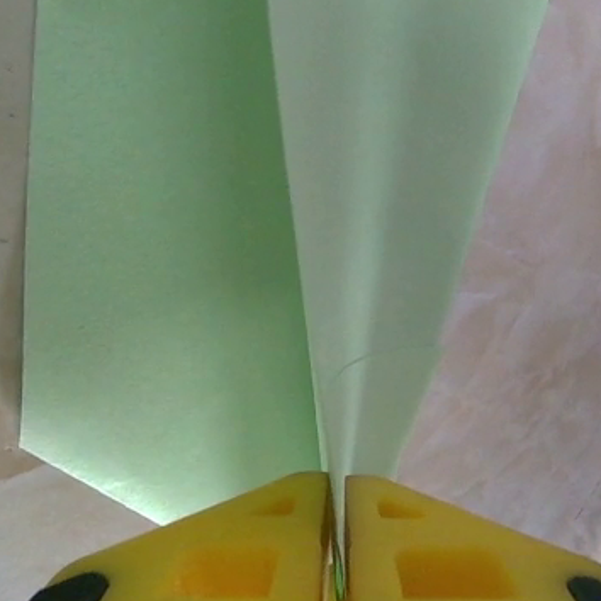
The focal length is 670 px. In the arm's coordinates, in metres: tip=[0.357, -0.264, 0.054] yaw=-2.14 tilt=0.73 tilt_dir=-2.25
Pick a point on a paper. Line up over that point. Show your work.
Paper: pixel (174, 240)
Spot straight below the gripper: (196, 374)
Gap right in the image: about -0.001 m
Gap up in the image: about 0.027 m
Image right, in the arm's axes = (cos(yaw), sin(yaw)) = (cos(-2.14), sin(-2.14)) = (-0.539, -0.842)
Image up, in the arm's axes = (-sin(yaw), cos(yaw)) = (0.842, -0.539)
Move = gap right * image right + gap up * image up = -0.001 * (-0.539, -0.842) + 0.027 * (0.842, -0.539) = (0.023, -0.014) m
Target = tip + move = (0.357, -0.264) + (0.023, -0.014) = (0.380, -0.278) m
Length of the move = sqrt(0.023^2 + (-0.014)^2) = 0.027 m
Lined up before the move (within 0.02 m)? 0.027 >= 0.02, so no
